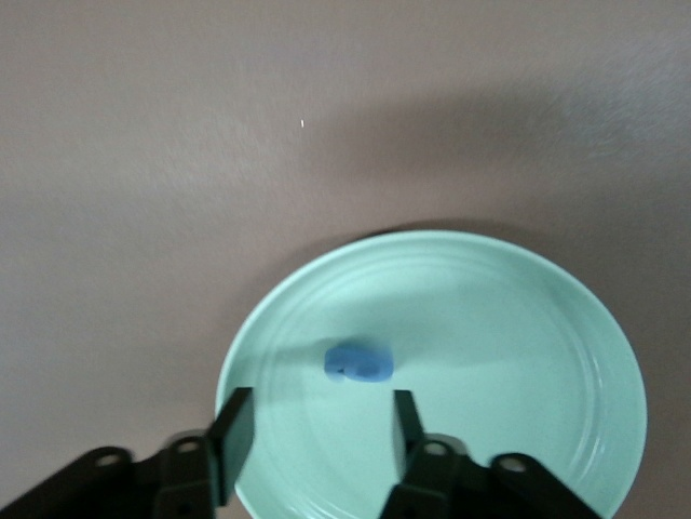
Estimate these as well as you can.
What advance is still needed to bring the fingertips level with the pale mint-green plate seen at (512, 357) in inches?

approximately 1.7 in

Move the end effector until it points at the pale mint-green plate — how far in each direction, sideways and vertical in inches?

3.6 in right, 0.5 in up

